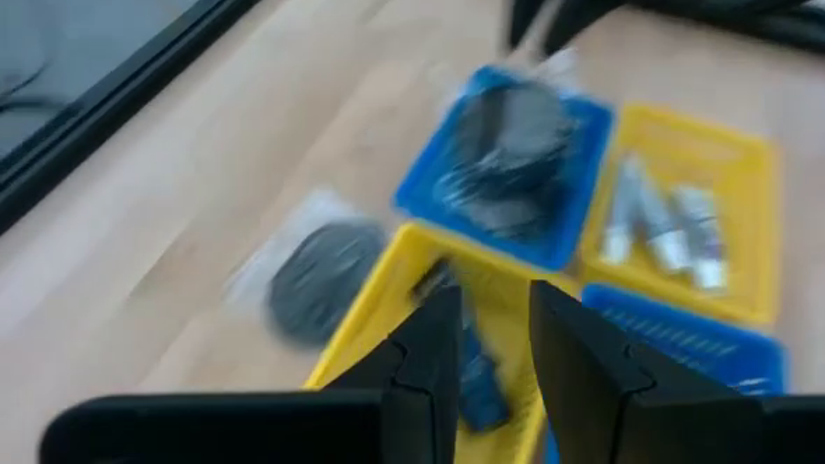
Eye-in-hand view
To bring the tool in line with the yellow tray at (697,154), nudge it right.
In the pointing direction, the distance still to close between the jaws and the small white tube at (694,199) is twenty-four centimetres.
Relative to the jaws, the side-to-side position of the small white tube at (694,199) is eighteen centimetres right.
Along where the gripper points, the separation between its tips and the yellow tray at (697,154) is twenty-five centimetres.
